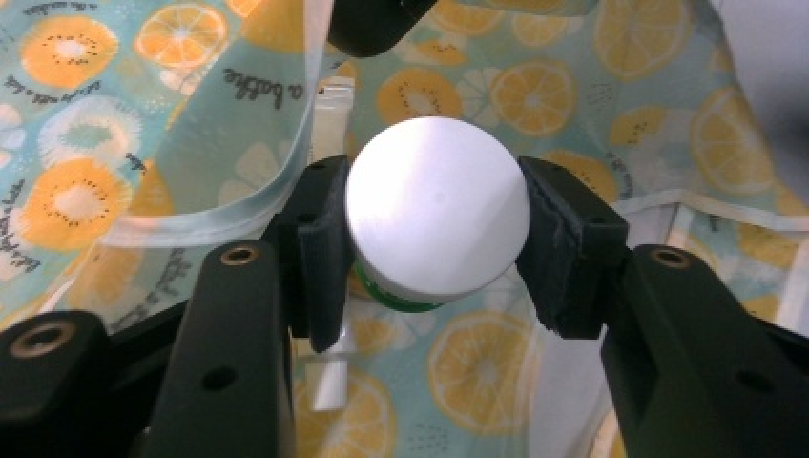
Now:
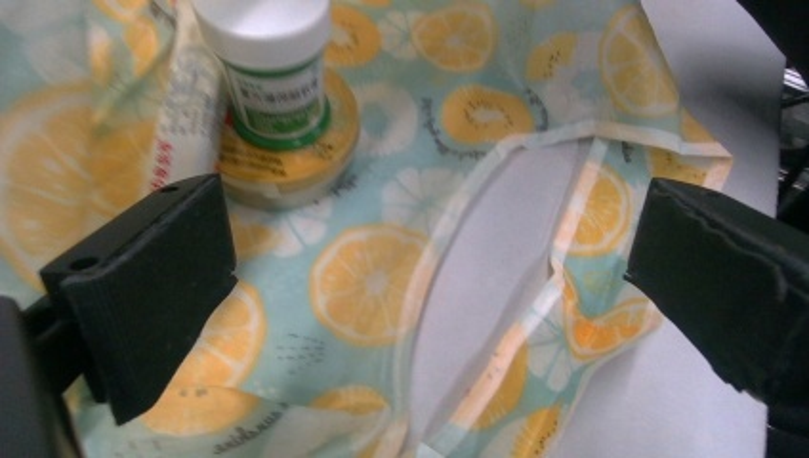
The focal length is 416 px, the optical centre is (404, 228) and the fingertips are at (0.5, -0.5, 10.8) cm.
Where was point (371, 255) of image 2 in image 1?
[478, 343]
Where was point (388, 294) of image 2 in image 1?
[500, 385]
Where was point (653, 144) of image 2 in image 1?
[744, 220]
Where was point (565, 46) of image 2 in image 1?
[654, 119]
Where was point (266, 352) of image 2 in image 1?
[398, 443]
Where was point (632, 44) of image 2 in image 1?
[728, 125]
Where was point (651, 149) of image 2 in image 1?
[741, 223]
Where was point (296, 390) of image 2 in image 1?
out of view
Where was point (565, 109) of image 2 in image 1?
[651, 177]
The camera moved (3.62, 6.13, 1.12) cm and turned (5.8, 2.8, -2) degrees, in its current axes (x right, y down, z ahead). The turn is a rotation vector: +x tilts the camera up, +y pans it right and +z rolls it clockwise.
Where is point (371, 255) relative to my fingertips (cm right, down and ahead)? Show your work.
Match in image 1: (478, 343)
Lens distortion: small
Corrected for the turn = (478, 343) rotated by (-5.8, -2.8, 2) degrees = (454, 391)
Shift in y = 391 - 255 = 136 px
Pixels from centre = 391 - 228 = 163 px
Depth = (focal length * move down - pixels from centre * move ahead) / shift = (416 * 6.13 - 163 * 1.12) / 136 = (2550.08 - 182.56) / 136 = 2367.52 / 136 = 17.4 cm
Right of the camera = (x - centre x) * depth / focal length = (371 - 404) * 17.4 / 416 = -1.4 cm
Down from the camera = (y - centre y) * depth / focal length = (255 - 228) * 17.4 / 416 = 1.1 cm
From the fingertips = (right, down, depth) - fingertips = (-1.4, 1.1, 17.4) - (0.5, -0.5, 10.8) = (-1.9, 1.6, 6.6) cm
Would the fingertips close on that exact spot? no
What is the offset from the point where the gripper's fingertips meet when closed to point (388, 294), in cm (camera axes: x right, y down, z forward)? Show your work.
Match in image 1: (500, 385)
Lens distortion: small
Corrected for the turn = (500, 385) rotated by (-5.8, -2.8, 2) degrees = (476, 436)
Shift in y = 436 - 294 = 142 px
Pixels from centre = 436 - 228 = 208 px
Depth = (focal length * move down - pixels from centre * move ahead) / shift = (416 * 6.13 - 208 * 1.12) / 142 = (2550.08 - 232.96) / 142 = 2317.12 / 142 = 16.3 cm
Right of the camera = (x - centre x) * depth / focal length = (388 - 404) * 16.3 / 416 = -0.6 cm
Down from the camera = (y - centre y) * depth / focal length = (294 - 228) * 16.3 / 416 = 2.6 cm
From the fingertips = (right, down, depth) - fingertips = (-0.6, 2.6, 16.3) - (0.5, -0.5, 10.8) = (-1.1, 3.1, 5.5) cm
Would the fingertips close on that exact spot? no
